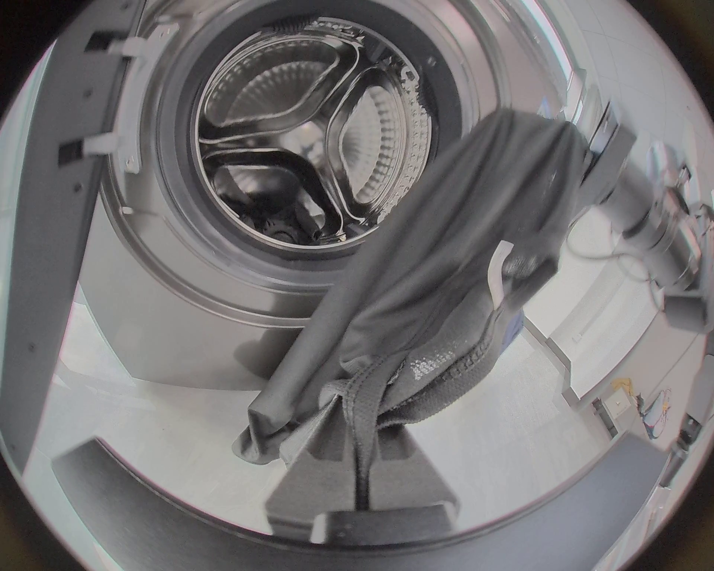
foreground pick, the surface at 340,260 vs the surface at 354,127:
the surface at 340,260
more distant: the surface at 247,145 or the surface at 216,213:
the surface at 247,145
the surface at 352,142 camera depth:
39 cm
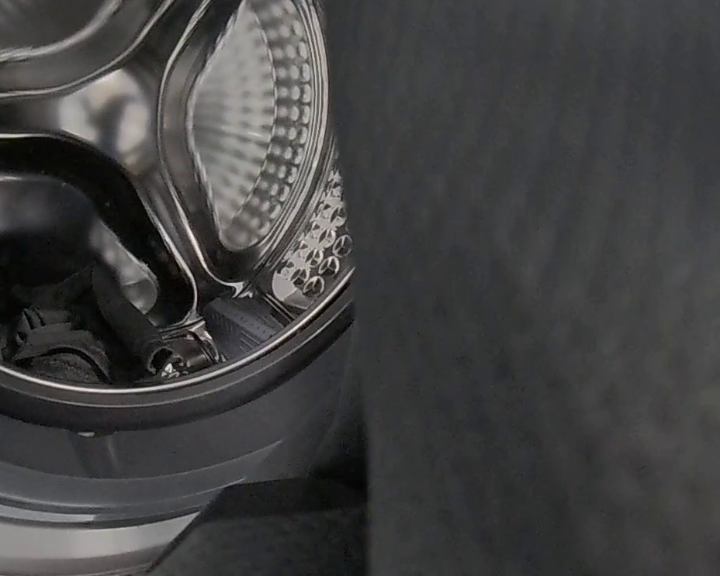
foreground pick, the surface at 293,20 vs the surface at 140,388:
the surface at 140,388
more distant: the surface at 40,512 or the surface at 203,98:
the surface at 203,98
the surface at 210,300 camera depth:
47 cm
